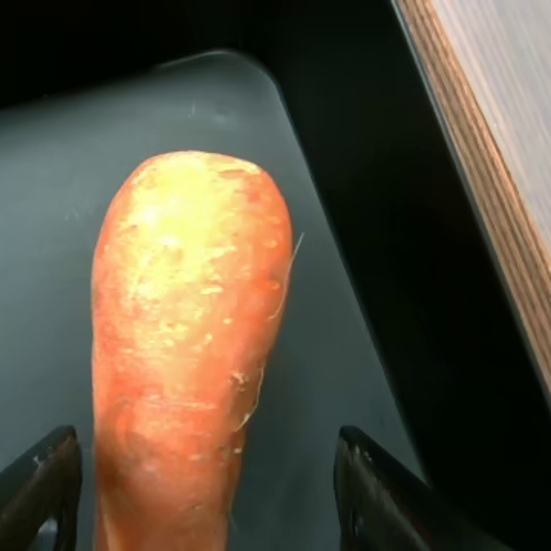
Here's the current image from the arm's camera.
**Question:** With columns numbered from the right edge, is the column shift that would bring the orange carrot to the centre negative or positive?
**Answer:** negative

**Question:** If this photo were cropped to just its right half, would most of the orange carrot survive the crop?
**Answer:** no

